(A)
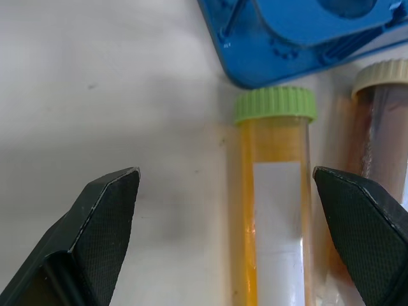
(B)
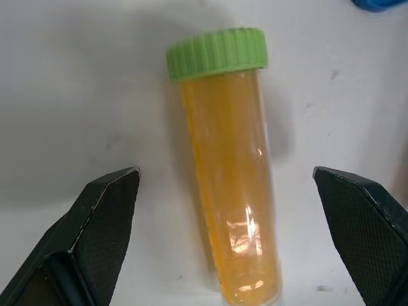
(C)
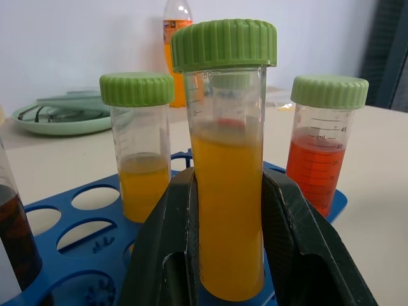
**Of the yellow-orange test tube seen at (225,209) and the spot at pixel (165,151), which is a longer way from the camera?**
spot at pixel (165,151)

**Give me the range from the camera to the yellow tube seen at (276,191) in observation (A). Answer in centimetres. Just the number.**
10.7

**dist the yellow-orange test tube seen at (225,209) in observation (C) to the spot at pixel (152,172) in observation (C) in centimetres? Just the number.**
6.3

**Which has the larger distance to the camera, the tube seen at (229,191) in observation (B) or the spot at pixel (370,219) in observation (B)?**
tube seen at (229,191) in observation (B)

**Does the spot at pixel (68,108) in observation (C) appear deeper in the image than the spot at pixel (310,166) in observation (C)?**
yes

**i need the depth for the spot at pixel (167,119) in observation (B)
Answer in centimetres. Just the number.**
10.6

